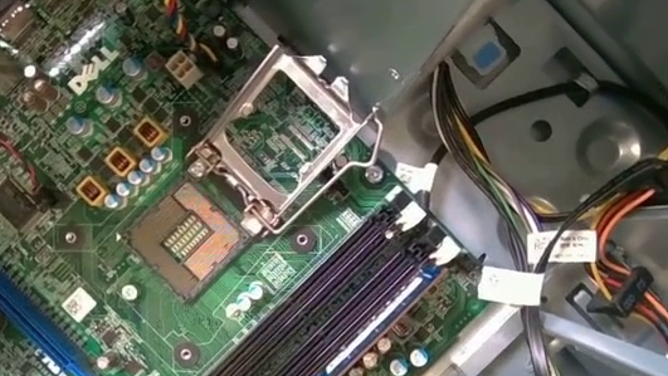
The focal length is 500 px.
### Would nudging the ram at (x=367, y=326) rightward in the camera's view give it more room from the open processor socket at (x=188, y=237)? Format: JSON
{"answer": "yes"}

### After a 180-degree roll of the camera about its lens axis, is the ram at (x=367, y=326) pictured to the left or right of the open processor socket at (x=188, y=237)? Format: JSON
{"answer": "left"}

